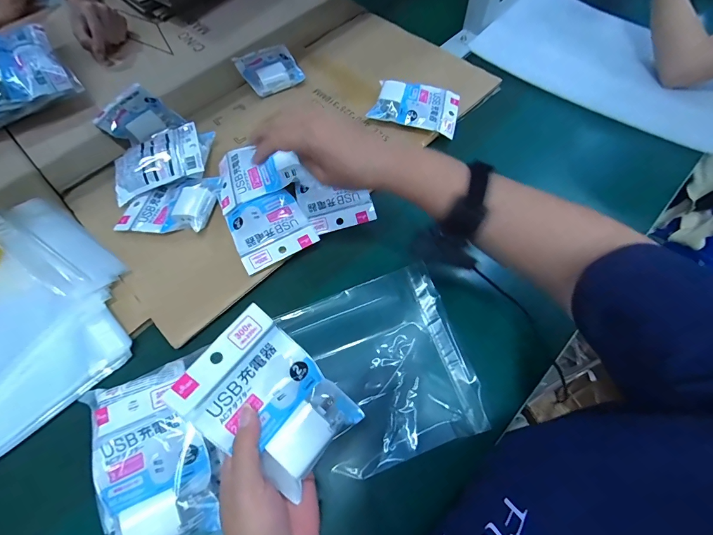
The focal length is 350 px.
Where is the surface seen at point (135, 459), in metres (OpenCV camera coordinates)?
(-0.193, 0.168, 0.308)

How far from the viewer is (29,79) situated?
1.747 feet

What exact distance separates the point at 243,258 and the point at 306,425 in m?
0.225

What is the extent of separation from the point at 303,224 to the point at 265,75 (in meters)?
0.294

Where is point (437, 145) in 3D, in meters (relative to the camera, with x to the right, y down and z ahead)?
(0.126, -0.189, 0.544)

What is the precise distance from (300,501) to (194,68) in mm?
685

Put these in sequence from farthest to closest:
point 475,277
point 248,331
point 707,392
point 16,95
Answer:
point 16,95
point 475,277
point 248,331
point 707,392

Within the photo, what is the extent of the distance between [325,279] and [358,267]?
0.151ft

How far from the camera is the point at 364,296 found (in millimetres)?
419

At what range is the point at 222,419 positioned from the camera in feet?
0.914

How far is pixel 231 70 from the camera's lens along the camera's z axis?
24.36 inches

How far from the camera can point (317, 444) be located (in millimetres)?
277

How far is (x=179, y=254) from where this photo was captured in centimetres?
44.9

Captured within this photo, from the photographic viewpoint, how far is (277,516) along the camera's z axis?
25.2cm

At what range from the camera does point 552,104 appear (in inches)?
22.44

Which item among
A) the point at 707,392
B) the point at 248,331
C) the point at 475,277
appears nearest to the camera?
the point at 707,392

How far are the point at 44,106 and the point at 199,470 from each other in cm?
61.7

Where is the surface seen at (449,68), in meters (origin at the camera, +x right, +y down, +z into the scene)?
(0.166, -0.358, 0.632)

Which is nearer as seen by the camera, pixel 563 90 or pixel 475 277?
pixel 475 277

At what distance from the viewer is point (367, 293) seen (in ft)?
1.376

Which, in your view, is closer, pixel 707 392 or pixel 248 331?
pixel 707 392

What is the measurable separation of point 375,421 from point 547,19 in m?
0.726

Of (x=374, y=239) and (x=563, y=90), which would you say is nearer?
(x=374, y=239)
